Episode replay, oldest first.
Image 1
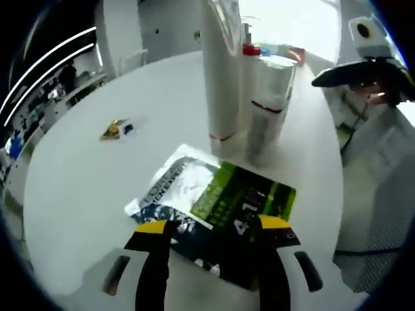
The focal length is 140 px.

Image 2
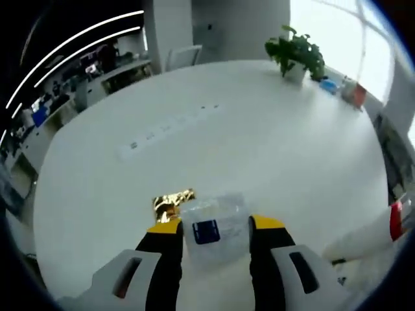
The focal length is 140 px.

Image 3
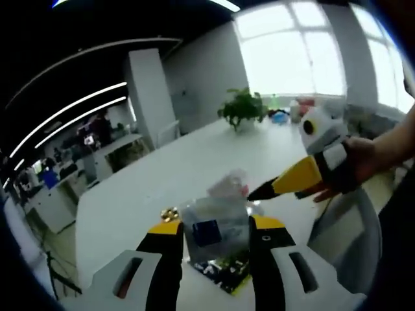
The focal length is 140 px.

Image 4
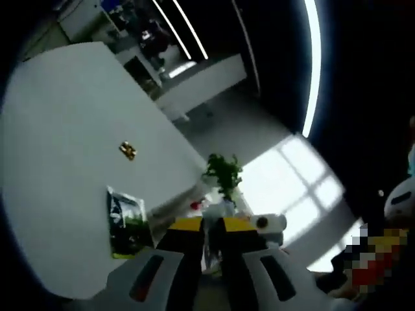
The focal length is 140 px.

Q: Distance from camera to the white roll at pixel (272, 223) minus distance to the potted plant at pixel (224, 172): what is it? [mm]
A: around -876 millimeters
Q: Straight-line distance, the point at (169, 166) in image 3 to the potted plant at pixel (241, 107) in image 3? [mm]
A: around 637 millimeters
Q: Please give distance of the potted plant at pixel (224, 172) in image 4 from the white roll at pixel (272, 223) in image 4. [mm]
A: around 876 millimeters
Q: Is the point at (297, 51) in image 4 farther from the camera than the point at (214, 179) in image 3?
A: yes
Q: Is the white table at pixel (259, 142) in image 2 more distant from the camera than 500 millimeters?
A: no
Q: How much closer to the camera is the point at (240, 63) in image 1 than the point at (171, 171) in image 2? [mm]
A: 117 millimeters
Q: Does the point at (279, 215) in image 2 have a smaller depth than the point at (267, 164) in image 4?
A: yes
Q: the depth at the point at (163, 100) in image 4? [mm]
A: around 2682 millimeters
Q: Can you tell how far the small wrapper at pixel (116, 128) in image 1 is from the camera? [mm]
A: around 242 millimeters
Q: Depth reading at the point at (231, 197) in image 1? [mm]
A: around 138 millimeters
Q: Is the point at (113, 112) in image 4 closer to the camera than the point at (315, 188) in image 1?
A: no
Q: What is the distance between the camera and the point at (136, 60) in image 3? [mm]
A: around 2098 millimeters
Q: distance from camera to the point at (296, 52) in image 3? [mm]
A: around 1398 millimeters
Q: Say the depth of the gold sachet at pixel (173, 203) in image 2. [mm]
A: around 182 millimeters
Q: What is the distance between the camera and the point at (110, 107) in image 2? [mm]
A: around 436 millimeters
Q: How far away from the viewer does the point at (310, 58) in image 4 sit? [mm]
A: around 1425 millimeters
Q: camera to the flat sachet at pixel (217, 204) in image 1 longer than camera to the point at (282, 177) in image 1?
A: no
